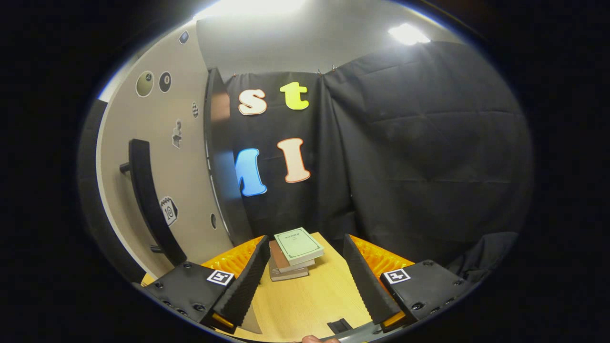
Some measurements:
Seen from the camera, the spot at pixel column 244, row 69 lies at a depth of 32.1 in.
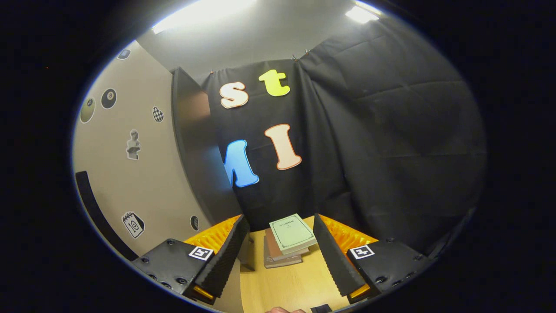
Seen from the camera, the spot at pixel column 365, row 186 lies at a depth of 24.4 in.
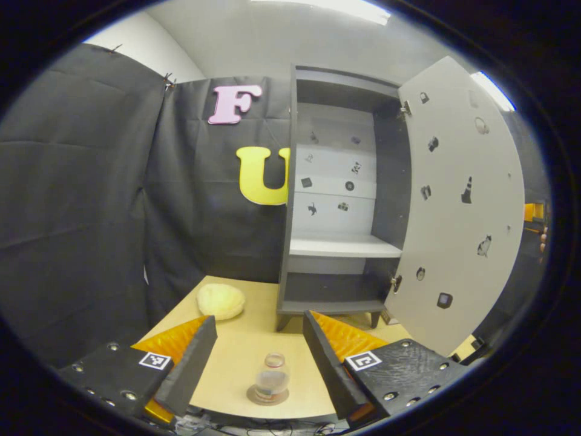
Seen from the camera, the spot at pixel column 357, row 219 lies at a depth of 30.5 in.
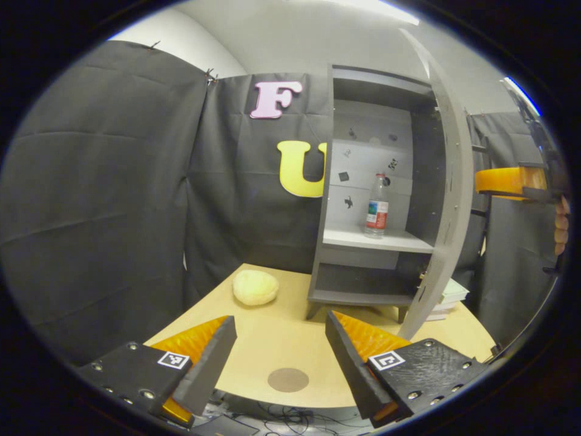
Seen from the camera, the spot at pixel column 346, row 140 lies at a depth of 28.7 in.
